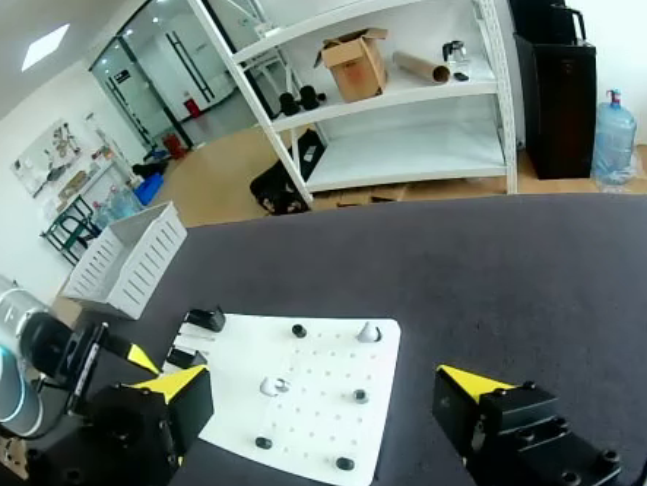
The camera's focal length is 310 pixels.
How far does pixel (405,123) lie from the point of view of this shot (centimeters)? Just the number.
179.9
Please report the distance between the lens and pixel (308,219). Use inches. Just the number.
18.1
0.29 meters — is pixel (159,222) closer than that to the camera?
No.
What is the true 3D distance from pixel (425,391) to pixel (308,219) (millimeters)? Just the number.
303
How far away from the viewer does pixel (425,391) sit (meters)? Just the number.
0.226
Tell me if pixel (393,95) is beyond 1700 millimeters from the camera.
No.
